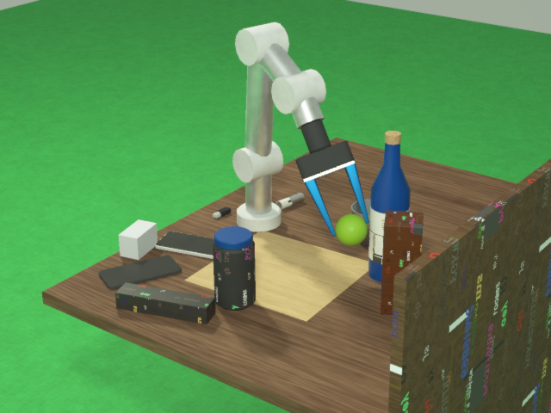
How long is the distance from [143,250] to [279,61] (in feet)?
1.584

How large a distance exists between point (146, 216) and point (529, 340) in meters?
2.337

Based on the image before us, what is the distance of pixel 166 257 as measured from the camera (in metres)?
2.144

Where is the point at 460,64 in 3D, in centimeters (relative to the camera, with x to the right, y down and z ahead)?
(103.5, -79.9, 583.3)

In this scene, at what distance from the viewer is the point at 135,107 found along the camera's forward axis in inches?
205.27

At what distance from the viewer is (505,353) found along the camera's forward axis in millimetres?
1866

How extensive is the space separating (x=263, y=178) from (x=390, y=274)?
440mm

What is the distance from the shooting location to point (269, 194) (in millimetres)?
2259

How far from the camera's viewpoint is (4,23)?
6.713 m

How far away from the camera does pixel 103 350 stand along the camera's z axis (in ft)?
10.481

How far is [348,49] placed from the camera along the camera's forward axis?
611.4 centimetres

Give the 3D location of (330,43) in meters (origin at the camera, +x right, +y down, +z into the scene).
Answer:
(0.327, -0.977, 6.232)

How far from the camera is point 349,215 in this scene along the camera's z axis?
2.033 metres

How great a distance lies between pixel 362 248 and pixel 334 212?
0.187 m

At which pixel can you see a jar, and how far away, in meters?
[234,268], 1.918 meters

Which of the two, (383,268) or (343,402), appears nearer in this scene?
(343,402)

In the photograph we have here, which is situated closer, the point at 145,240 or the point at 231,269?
the point at 231,269
